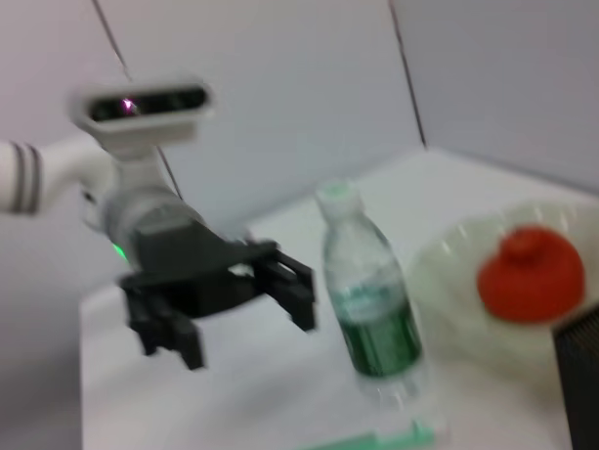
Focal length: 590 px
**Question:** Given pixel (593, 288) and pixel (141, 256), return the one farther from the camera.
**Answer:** Pixel (593, 288)

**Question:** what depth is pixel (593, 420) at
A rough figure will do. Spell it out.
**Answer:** Thirty-three centimetres

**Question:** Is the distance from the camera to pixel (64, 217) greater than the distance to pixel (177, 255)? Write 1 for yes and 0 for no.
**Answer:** 1

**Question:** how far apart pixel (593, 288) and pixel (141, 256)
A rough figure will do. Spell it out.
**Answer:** Thirty-eight centimetres

